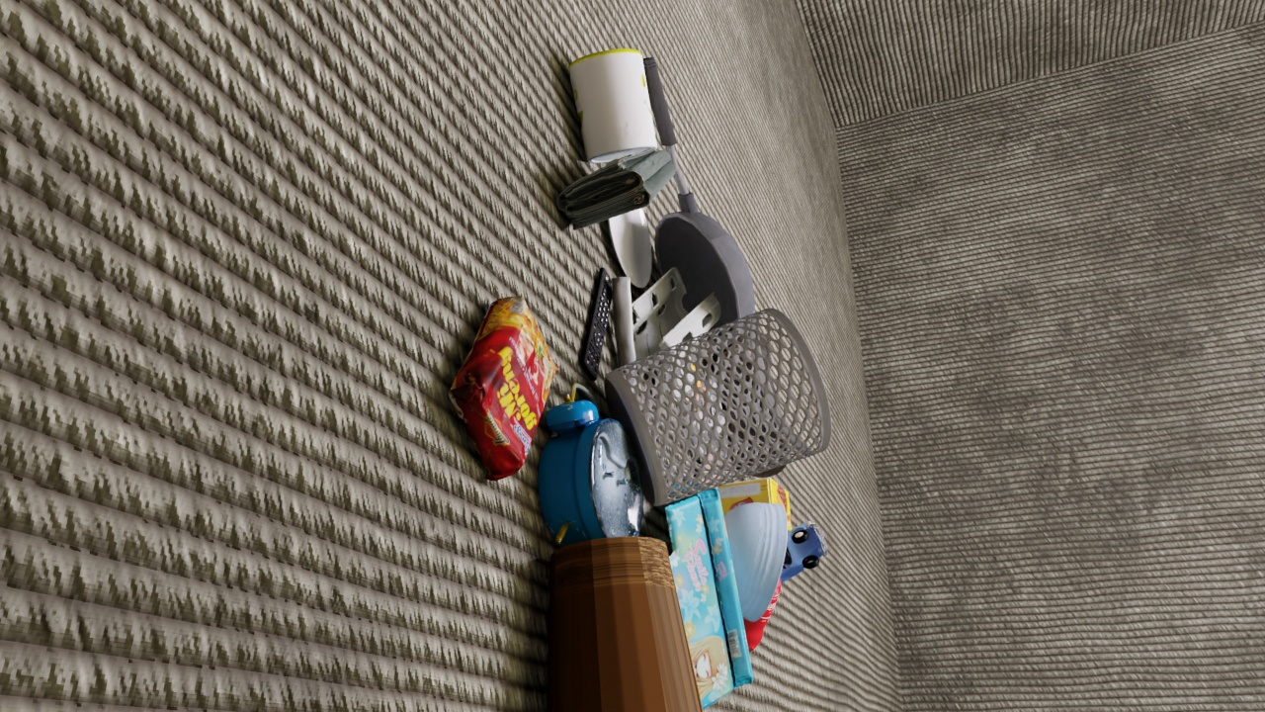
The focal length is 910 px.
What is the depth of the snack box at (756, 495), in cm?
128.3
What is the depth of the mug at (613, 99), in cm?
100.2
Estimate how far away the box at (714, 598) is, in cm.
101.0
